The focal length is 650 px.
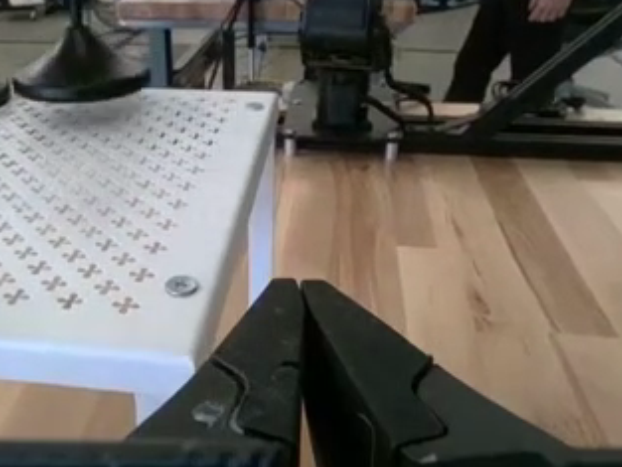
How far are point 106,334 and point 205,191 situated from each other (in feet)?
0.296

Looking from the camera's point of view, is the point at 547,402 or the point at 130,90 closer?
the point at 130,90

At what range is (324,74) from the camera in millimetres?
683

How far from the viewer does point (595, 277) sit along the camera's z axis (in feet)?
1.611

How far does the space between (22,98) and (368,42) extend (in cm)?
39.4

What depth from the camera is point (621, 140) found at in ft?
2.275

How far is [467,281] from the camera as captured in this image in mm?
478

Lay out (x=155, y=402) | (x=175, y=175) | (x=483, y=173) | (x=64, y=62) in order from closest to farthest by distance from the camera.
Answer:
(x=155, y=402), (x=175, y=175), (x=64, y=62), (x=483, y=173)

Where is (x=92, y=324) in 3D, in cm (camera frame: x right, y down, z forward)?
(-5.7, 2.4, 16.4)

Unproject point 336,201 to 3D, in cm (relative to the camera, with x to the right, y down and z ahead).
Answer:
(2.1, -2.9, 58.8)

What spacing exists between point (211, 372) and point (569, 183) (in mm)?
621

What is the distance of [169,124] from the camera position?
30.6cm

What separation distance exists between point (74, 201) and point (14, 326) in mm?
78

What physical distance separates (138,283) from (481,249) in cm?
38.3

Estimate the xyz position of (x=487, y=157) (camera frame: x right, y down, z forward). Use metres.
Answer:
(0.182, -0.079, 0.693)

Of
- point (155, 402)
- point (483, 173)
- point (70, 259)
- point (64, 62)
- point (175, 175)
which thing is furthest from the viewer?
point (483, 173)

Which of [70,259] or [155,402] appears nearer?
[155,402]

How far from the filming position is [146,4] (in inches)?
64.80

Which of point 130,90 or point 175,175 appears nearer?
point 175,175

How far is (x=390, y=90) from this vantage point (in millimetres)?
771

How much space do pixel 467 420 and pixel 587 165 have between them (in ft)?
2.206

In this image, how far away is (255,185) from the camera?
0.873 feet

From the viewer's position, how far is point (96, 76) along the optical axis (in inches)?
12.15
